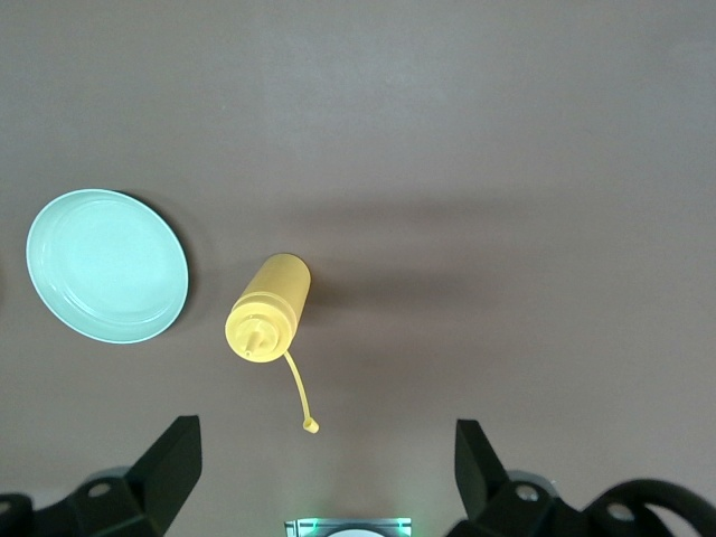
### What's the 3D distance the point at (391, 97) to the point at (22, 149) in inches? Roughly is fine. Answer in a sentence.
The distance of the point at (391, 97) from the point at (22, 149) is about 17 inches.

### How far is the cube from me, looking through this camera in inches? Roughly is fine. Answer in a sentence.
I don't see the cube anywhere in the frame.

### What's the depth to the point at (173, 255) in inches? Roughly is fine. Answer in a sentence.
From the viewpoint of this photo, the point at (173, 255) is 21 inches away.

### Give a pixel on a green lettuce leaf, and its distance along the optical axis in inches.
I can't spot any green lettuce leaf.

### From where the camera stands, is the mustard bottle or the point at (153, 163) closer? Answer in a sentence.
When the mustard bottle and the point at (153, 163) are compared by distance to the camera, the closer is the mustard bottle.

